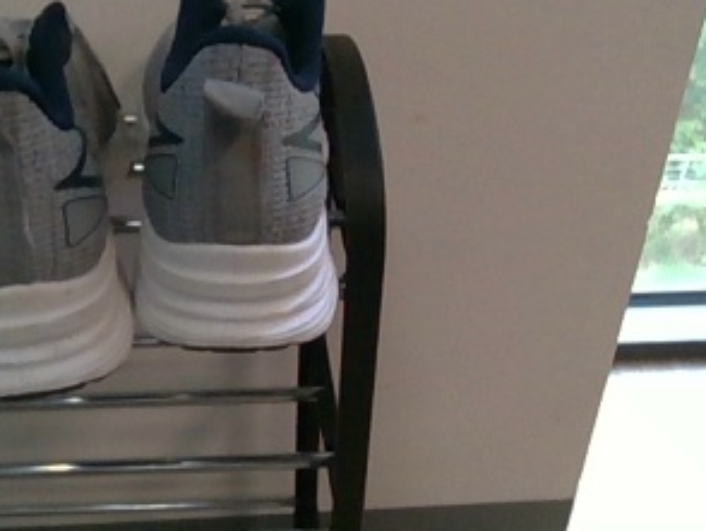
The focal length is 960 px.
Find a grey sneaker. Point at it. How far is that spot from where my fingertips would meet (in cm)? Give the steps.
Where the fingertips would meet: pixel (327, 490), depth ≈ 10.0 cm
Grey sneaker: pixel (238, 275), depth ≈ 34.2 cm
Ahead = object depth − fingertip depth = 34.2 − 10.0 = 24.2 cm
Right of the fingertips ≈ -1.3 cm
Down from the fingertips ≈ -2.2 cm
Straight-line distance = √(ahead² + right² + down²) = √(24.2² + (-1.3)² + (-2.2)²) = 24.3 cm
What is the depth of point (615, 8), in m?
0.546
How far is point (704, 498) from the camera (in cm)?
97.3
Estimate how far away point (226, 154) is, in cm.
33.6
